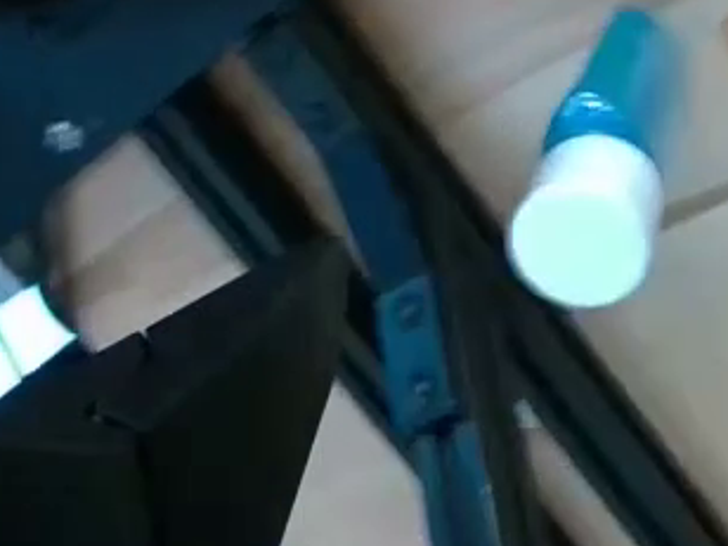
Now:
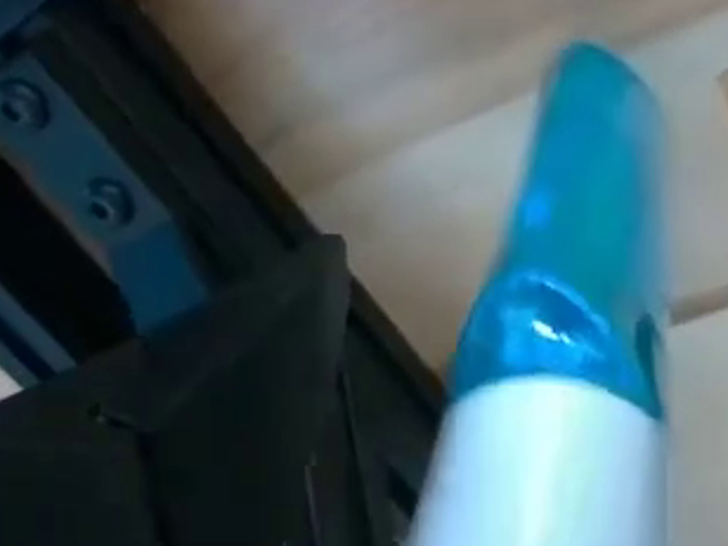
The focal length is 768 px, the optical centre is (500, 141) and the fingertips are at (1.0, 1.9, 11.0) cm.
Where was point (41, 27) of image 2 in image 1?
[291, 7]
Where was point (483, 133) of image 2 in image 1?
[561, 73]
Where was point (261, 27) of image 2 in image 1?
[414, 11]
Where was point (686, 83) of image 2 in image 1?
[698, 30]
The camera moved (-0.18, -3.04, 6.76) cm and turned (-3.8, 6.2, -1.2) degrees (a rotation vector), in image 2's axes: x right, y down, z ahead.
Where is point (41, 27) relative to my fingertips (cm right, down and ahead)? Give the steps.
In image 1: (291, 7)
Lens distortion: small
Without the rotation = (291, 7) rotated by (3.8, -6.2, 1.2) degrees = (198, -58)
Parallax in x = 198 − 41 = 157 px
Pixels from centre = 198 − 500 = -302 px
Depth = (focal length × move right − pixels from centre × move ahead) ÷ parallax = (768 × (-0.18) − (-302) × 6.76) ÷ 157 = (-138.24 − (-2041.52)) ÷ 157 = 1903.28 ÷ 157 = 12.1 cm
Right of the camera = (x − centre x) × depth ÷ focal length = (41 − 500) × 12.1 ÷ 768 = -7.2 cm
Down from the camera = (y − centre y) × depth ÷ focal length = (27 − 141) × 12.1 ÷ 768 = -1.8 cm
From the fingertips = (right, down, depth) − fingertips = (-7.2, -1.8, 12.1) − (1.0, 1.9, 11.0) = (-8.2, -3.7, 1.1) cm
Between the fingers? no
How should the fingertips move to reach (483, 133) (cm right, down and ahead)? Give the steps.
In image 1: (561, 73)
Lens distortion: small
Without the rotation = (561, 73) rotated by (3.8, -6.2, 1.2) degrees = (480, 22)
Parallax in y = 22 − 133 = -111 px
Pixels from centre = 22 − 141 = -119 px
Depth = (focal length × move down − pixels from centre × move ahead) ÷ parallax = (768 × (-3.04) − (-119) × 6.76) ÷ (-111) = (-2334.72 − (-804.44)) ÷ (-111) = -1530.28 ÷ (-111) = 13.8 cm
Right of the camera = (x − centre x) × depth ÷ focal length = (483 − 500) × 13.8 ÷ 768 = -0.3 cm
Down from the camera = (y − centre y) × depth ÷ focal length = (133 − 141) × 13.8 ÷ 768 = -0.1 cm
From the fingertips = (right, down, depth) − fingertips = (-0.3, -0.1, 13.8) − (1.0, 1.9, 11.0) = (-1.3, -2.0, 2.8) cm
Between the fingers? no
